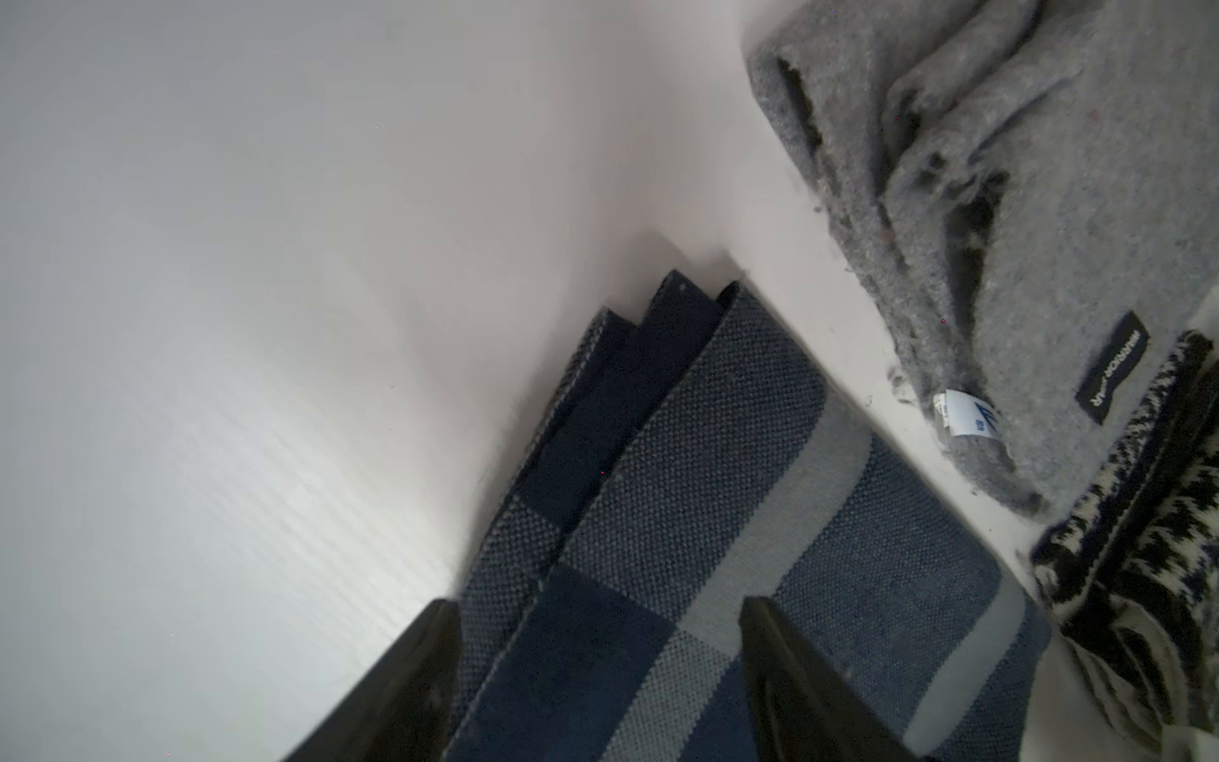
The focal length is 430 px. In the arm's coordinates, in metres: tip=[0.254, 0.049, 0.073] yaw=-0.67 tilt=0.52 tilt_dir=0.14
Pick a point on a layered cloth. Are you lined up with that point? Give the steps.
Layered cloth: pixel (759, 528)
Going straight down, the gripper lands at: (549, 520)
Gap right in the image ≈ 0.078 m
Gap up in the image ≈ -0.011 m
Image right, in the arm's axes = (cos(yaw), sin(yaw)) = (cos(-0.67), sin(-0.67)) = (0.784, -0.621)
Image up, in the arm's axes = (-sin(yaw), cos(yaw)) = (0.621, 0.784)
Move = gap right × image right + gap up × image up = 0.078 × (0.784, -0.621) + (-0.011) × (0.621, 0.784) = (0.054, -0.057) m
New position = tip + move = (0.254, 0.049) + (0.054, -0.057) = (0.308, -0.008) m
Distance to move = √(0.054² + (-0.057)²) = 0.079 m
Lined up (within 0.02 m)? 0.079 ≥ 0.02, so no
